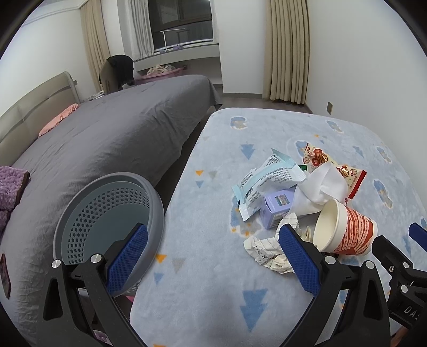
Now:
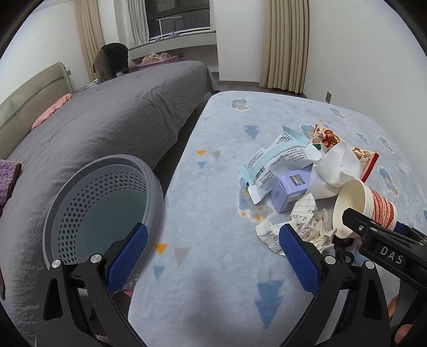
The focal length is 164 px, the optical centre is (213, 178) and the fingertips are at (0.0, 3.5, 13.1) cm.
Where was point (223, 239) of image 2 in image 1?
[215, 252]
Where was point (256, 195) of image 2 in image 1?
[245, 213]
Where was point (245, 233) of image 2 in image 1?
[234, 247]
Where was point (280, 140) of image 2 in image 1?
[269, 162]
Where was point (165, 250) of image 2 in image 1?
[165, 260]
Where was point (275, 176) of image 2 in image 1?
[262, 196]
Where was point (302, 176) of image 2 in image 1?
[287, 196]
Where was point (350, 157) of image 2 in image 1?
[332, 177]
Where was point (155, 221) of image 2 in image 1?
[156, 234]
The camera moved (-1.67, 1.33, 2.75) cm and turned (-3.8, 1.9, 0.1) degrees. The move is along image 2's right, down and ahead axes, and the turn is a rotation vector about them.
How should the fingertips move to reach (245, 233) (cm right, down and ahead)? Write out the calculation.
Match in image 1: (234, 247)
Lens distortion: small
With the camera's turn undone = (234, 247) rotated by (3.8, -1.9, -0.1) degrees = (228, 234)
Parallax in x = 228 - 245 = -17 px
Pixels from centre = 228 - 213 = 15 px
Depth = (focal length * move right - pixels from centre * move ahead) / parallax = (164 * (-1.67) - 15 * 2.75) / (-17) = (-273.88 - 41.25) / (-17) = -315.13 / (-17) = 18.5 cm
Right of the camera: about 3.7 cm
Down from the camera: about 6.5 cm
From the fingertips = (right, down, depth) - fingertips = (3.7, 6.5, 18.5) - (0.0, 3.5, 13.1) = (3.7, 3.0, 5.4) cm
If I closed now, would that point be between the fingertips? no
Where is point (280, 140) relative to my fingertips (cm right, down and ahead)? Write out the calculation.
Match in image 1: (269, 162)
Lens distortion: too large to triangulate
Depth by eye: about 21.9 cm
Right of the camera: about 9.6 cm
Down from the camera: about -5.5 cm
From the fingertips = (right, down, depth) - fingertips = (9.6, -5.5, 21.9) - (0.0, 3.5, 13.1) = (9.6, -9.0, 8.8) cm
If I closed now, would that point be between the fingertips? no
